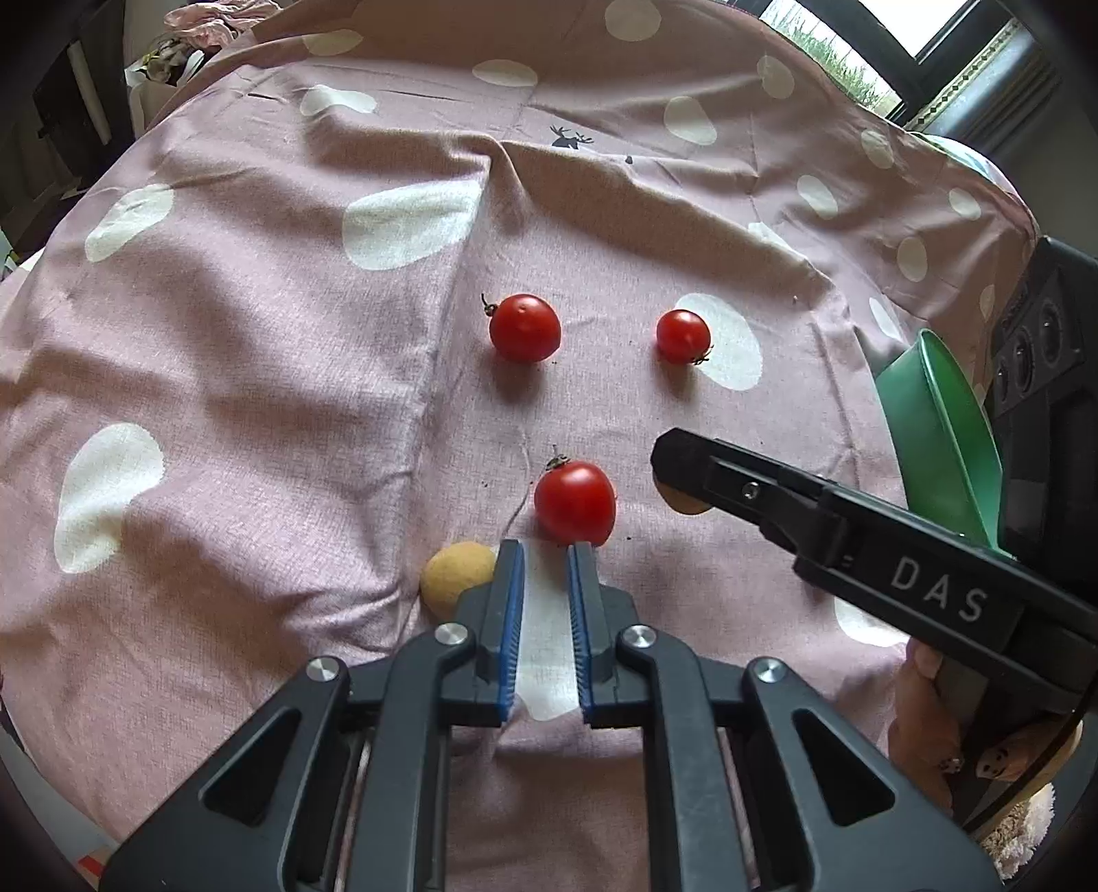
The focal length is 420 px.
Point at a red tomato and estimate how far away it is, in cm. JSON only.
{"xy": [523, 329], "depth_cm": 16.1}
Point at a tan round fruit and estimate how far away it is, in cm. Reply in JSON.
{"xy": [463, 565], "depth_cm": 12.0}
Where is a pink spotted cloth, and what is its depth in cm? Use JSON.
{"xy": [257, 394], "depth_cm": 11.9}
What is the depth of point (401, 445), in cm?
11.6
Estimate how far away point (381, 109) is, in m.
0.22
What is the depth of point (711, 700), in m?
0.07
